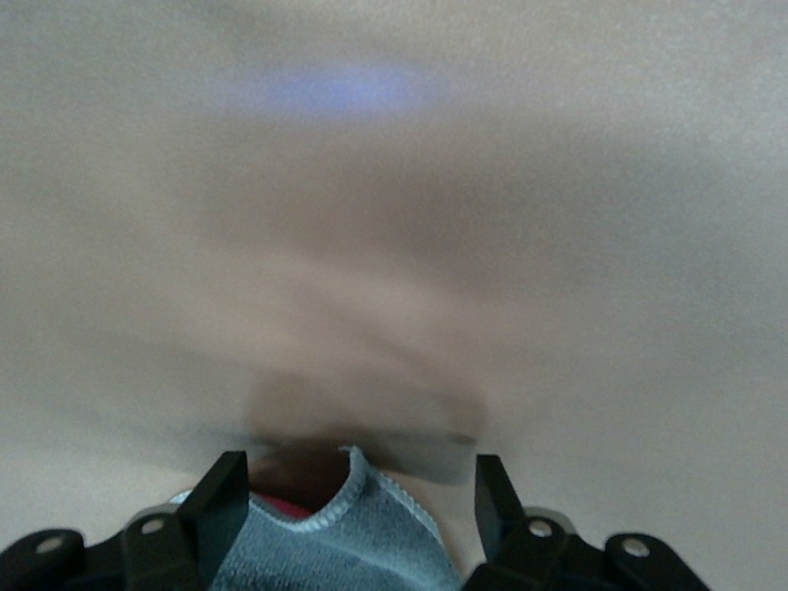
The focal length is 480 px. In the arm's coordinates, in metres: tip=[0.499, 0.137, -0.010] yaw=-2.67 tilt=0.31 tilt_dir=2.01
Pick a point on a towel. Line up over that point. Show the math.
Towel: pixel (339, 548)
Going straight down, the gripper lands at: (365, 470)
Gap right in the picture ≈ -0.009 m
Gap up in the picture ≈ -0.016 m
Picture right, in the arm's axes = (cos(yaw), sin(yaw)) = (cos(-2.67), sin(-2.67)) = (-0.891, -0.454)
Picture up, in the arm's axes = (-sin(yaw), cos(yaw)) = (0.454, -0.891)
Move = gap right · picture right + gap up · picture up = -0.009 · (-0.891, -0.454) + (-0.016) · (0.454, -0.891) = (0.001, 0.018) m
New position = tip + move = (0.499, 0.137) + (0.001, 0.018) = (0.500, 0.155) m
Distance to move = √(0.001² + 0.018²) = 0.018 m
Lined up before the move (within 0.02 m)? 0.018 < 0.02, so yes
